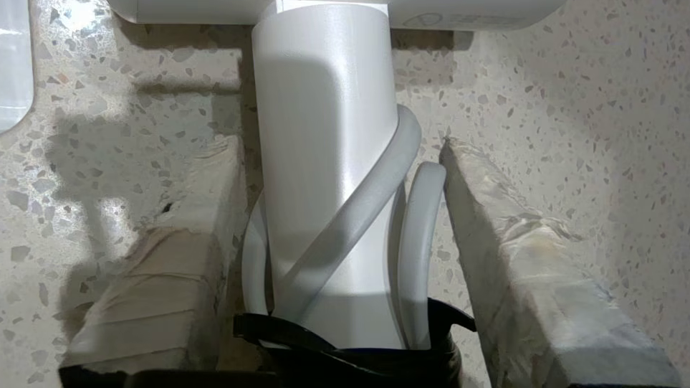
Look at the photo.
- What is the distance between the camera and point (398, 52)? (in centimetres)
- about 16.6 cm
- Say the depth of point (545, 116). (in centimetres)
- about 19.8 cm
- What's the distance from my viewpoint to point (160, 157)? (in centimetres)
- about 13.3 cm
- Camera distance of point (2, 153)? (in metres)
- about 0.115 m
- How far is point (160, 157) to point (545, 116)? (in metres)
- about 0.154 m
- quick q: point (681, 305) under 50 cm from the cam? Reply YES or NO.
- YES
